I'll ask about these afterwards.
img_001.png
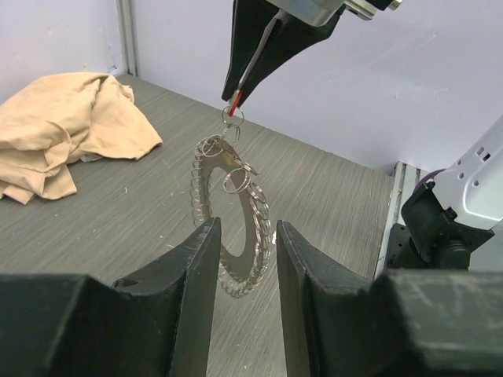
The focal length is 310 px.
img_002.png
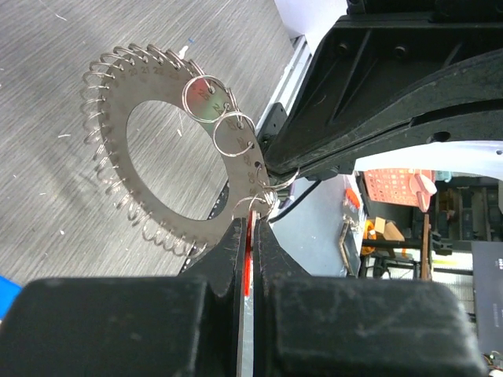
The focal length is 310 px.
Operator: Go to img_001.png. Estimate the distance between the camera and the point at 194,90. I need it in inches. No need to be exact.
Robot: roughly 31 in
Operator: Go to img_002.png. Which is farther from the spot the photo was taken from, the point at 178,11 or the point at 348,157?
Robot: the point at 178,11
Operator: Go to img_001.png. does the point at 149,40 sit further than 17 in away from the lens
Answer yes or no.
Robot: yes
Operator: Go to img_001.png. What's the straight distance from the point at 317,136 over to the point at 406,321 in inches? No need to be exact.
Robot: roughly 28 in
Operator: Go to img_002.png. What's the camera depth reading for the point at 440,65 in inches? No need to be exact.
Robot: roughly 5 in
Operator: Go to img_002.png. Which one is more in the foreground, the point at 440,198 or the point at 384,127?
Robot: the point at 384,127
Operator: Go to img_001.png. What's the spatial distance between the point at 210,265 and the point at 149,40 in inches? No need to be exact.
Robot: roughly 32 in
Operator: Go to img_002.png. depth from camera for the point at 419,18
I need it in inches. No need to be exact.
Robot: roughly 5 in
